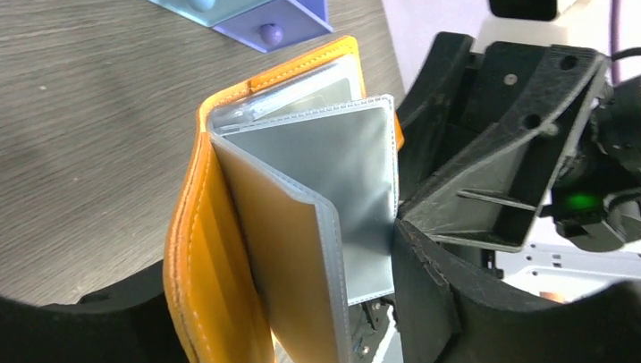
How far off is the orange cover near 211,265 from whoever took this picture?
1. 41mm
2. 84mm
2.
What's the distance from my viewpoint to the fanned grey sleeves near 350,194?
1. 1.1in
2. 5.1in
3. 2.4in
2.
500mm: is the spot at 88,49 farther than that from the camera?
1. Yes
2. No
2.
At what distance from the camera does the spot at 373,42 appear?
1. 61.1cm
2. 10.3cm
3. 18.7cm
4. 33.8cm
1.
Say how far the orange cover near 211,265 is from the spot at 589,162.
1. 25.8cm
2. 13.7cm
1.
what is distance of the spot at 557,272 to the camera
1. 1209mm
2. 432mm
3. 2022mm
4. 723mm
2.
